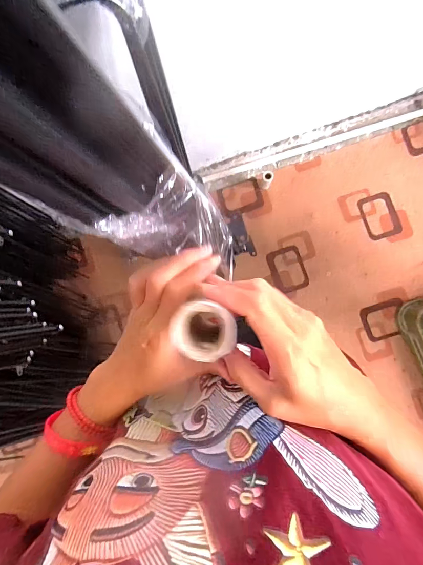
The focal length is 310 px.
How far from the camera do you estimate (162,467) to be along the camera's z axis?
194 millimetres

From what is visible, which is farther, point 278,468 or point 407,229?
point 407,229

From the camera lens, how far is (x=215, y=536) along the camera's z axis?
0.154 m

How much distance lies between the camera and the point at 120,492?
0.594 ft

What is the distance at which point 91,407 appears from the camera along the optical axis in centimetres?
26.2

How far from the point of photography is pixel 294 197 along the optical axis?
1.292m

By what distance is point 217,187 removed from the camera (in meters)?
1.306

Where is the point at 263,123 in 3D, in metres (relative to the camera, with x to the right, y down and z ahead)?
(0.216, -0.653, 1.283)

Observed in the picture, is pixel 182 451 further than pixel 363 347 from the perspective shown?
No

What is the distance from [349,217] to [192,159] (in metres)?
0.681

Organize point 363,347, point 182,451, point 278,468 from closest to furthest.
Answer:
point 278,468 < point 182,451 < point 363,347

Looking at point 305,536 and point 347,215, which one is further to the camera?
point 347,215

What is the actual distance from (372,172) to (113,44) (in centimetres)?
108.1

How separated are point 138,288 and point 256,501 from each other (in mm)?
149

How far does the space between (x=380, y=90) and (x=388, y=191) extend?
0.429 m

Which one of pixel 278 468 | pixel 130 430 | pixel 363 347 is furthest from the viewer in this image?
pixel 363 347

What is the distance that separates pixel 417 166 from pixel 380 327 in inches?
27.36

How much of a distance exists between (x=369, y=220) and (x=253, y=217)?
0.475 metres

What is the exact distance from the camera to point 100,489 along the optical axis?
0.613 ft

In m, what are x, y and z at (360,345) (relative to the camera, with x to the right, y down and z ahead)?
(0.577, 0.245, 1.207)

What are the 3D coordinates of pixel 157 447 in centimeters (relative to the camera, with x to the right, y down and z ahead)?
(-3.7, 11.3, 21.3)

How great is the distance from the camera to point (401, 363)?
118.6 centimetres

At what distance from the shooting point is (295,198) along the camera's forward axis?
4.243 feet
